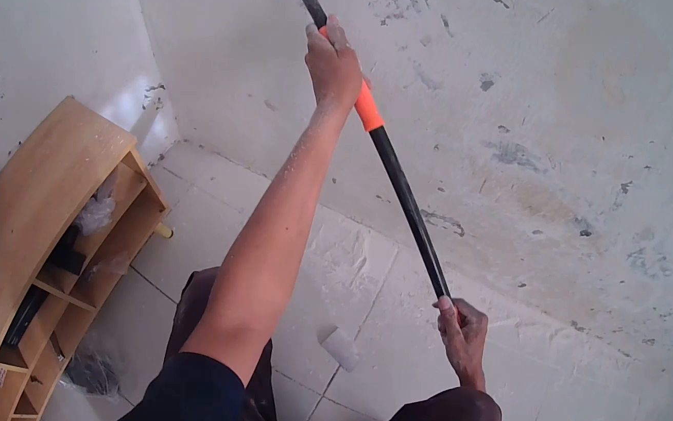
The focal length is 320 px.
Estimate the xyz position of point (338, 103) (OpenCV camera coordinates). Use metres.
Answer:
(0.003, -0.122, 0.349)

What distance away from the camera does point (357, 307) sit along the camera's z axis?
0.75 meters

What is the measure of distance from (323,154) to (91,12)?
0.65 meters

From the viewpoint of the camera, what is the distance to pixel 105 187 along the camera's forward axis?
1.671 feet

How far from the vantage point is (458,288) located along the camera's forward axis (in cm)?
80.8

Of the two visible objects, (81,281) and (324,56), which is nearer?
(324,56)

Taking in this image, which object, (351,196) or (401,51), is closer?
(401,51)

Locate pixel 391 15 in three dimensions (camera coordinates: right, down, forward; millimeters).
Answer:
(79, -268, 375)

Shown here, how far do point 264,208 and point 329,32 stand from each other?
23.1cm

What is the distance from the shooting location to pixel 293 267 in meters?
0.33

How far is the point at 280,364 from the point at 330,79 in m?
0.61

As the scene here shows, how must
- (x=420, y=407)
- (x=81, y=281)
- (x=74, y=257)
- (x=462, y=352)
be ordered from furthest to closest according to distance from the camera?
1. (x=81, y=281)
2. (x=74, y=257)
3. (x=462, y=352)
4. (x=420, y=407)

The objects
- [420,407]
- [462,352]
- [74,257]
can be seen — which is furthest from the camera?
[74,257]

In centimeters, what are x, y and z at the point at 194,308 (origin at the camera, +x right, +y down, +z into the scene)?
(-17.3, 12.3, 35.0)

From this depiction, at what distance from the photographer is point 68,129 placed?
1.471 feet

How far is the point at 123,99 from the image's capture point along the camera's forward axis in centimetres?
66.9

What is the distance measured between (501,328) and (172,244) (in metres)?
0.93

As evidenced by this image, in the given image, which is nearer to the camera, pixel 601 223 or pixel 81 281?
pixel 601 223

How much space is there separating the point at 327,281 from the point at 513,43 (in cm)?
64.6

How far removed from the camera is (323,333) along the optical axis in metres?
0.71

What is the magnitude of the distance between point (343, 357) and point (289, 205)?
49.8 cm

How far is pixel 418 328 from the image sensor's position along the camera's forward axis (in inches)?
29.04

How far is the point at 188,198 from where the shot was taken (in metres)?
0.85
